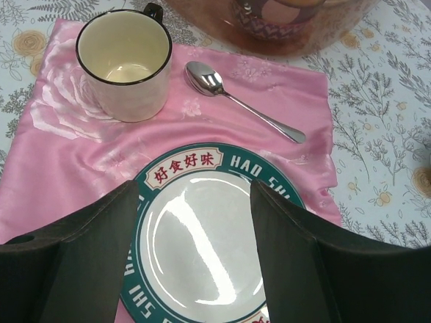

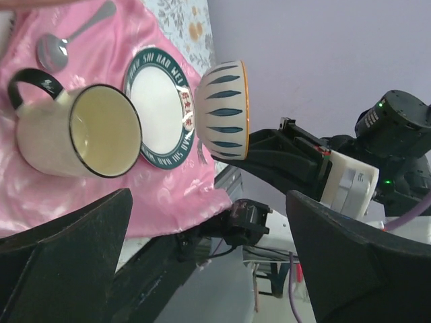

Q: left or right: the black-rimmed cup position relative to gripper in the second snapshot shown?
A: Left
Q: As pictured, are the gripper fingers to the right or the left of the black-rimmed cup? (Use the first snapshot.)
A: Right
